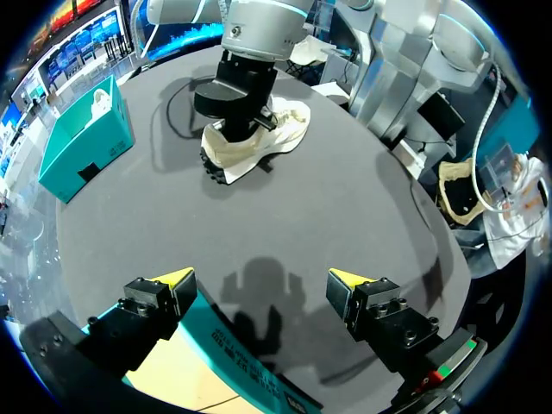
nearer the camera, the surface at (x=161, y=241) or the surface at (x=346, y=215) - the surface at (x=161, y=241)
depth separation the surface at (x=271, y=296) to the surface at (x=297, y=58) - 48 inches
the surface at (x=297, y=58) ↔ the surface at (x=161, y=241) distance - 83 inches
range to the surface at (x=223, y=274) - 11 inches
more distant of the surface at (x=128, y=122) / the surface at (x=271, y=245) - the surface at (x=128, y=122)
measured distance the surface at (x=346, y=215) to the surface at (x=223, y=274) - 10 inches
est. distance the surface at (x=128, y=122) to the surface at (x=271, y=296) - 25 inches
